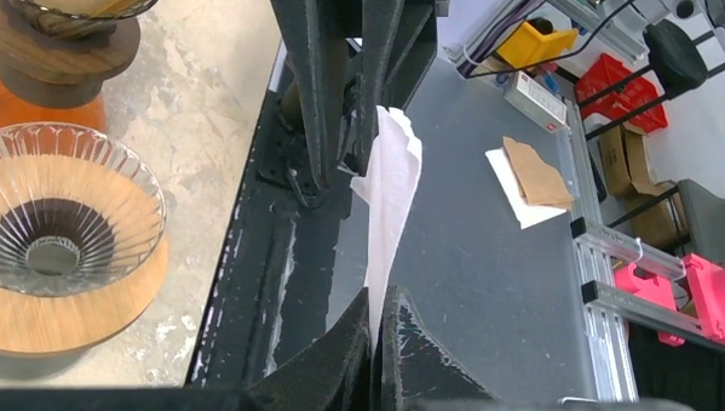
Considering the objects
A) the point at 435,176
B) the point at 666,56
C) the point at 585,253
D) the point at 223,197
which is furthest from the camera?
the point at 666,56

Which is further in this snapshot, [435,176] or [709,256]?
[709,256]

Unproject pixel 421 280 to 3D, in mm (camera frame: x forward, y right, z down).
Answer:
(605, 71, 88)

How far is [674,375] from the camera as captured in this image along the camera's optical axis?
833mm

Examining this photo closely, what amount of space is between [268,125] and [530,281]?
402mm

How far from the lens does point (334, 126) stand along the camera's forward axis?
20.2cm

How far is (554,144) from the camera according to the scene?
2.928ft

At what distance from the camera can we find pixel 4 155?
0.927ft

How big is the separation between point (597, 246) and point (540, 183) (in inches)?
5.70

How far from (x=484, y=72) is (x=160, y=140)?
0.56m

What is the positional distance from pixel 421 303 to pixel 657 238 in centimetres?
200.5

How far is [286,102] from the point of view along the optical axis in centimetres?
59.8

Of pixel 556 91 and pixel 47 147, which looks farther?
pixel 556 91

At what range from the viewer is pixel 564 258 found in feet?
2.49

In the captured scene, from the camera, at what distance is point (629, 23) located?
1252 millimetres

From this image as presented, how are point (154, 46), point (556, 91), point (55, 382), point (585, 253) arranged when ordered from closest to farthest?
point (55, 382)
point (154, 46)
point (585, 253)
point (556, 91)

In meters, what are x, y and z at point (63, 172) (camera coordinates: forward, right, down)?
(0.306, -0.166, -0.018)

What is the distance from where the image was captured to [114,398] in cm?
3.6

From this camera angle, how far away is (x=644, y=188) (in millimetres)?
2454

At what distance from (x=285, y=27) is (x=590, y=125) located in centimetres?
279.2

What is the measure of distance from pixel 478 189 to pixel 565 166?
241mm

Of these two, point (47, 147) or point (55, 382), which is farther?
point (55, 382)

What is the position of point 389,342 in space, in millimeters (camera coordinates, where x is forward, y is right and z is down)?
(102, 5, 27)
